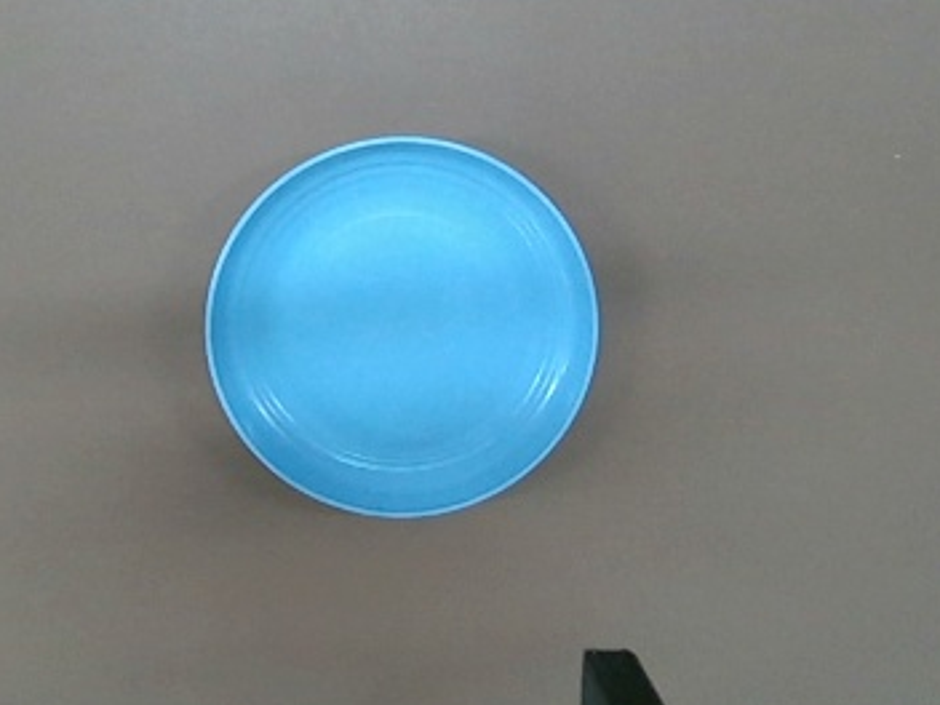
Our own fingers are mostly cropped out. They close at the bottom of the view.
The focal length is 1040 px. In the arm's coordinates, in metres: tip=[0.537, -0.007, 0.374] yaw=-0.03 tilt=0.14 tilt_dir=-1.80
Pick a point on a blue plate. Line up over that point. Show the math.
Blue plate: pixel (404, 327)
Spot straight below the gripper: (344, 238)
Error right in the image ≈ 0.030 m
Error up in the image ≈ -0.047 m
Image right, in the arm's axes = (cos(yaw), sin(yaw)) = (cos(-0.03), sin(-0.03)) = (1.000, -0.030)
Image up, in the arm's axes = (-sin(yaw), cos(yaw)) = (0.030, 1.000)
Move = error right * image right + error up * image up = 0.030 * (1.000, -0.030) + (-0.047) * (0.030, 1.000) = (0.029, -0.048) m
New position = tip + move = (0.537, -0.007) + (0.029, -0.048) = (0.566, -0.055) m
Length of the move = sqrt(0.029^2 + (-0.048)^2) = 0.056 m
Lined up to begin with (within 0.02 m)? 0.056 >= 0.02, so no
